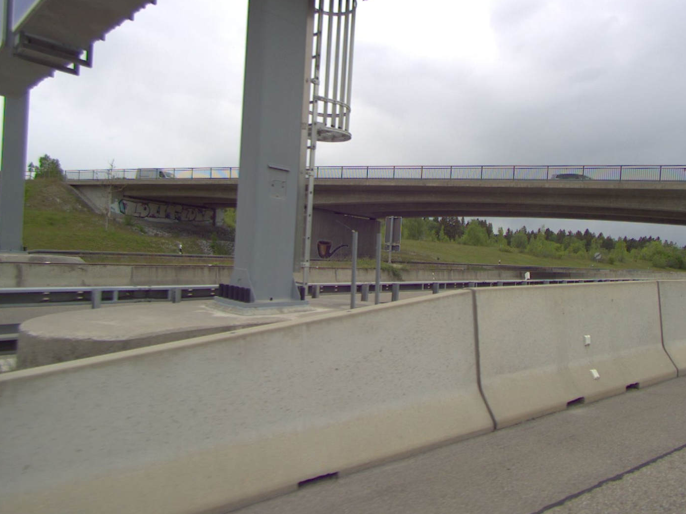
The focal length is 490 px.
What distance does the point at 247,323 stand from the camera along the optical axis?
5.01 meters

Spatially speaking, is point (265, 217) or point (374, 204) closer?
point (265, 217)

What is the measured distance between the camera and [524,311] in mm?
4667

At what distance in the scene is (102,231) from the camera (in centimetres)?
4453

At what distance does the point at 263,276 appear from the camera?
5.81m

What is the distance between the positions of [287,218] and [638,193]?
38000mm

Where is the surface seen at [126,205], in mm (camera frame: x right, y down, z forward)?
(-25739, -5867, 58881)

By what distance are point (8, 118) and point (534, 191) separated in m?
34.9

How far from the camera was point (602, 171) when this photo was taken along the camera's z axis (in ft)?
116

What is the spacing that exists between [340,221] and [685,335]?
1807 inches

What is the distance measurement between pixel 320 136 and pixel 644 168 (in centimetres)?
3563

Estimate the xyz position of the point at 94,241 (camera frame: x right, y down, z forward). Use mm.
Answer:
(-20565, -1228, 41189)

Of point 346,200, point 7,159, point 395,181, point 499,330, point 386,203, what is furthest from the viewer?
point 386,203

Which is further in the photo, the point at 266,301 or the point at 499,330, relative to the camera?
the point at 266,301

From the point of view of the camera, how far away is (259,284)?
5828mm

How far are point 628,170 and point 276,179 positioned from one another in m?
36.4

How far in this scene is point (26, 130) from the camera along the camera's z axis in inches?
664

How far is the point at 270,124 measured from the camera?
5.80m

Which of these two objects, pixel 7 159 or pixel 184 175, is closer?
pixel 7 159

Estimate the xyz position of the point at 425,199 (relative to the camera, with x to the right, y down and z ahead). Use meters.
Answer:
(7.35, -4.93, 42.87)

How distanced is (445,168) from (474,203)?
7421 mm

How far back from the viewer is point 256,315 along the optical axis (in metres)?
5.44

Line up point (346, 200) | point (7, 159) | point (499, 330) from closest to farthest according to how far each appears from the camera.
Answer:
point (499, 330), point (7, 159), point (346, 200)
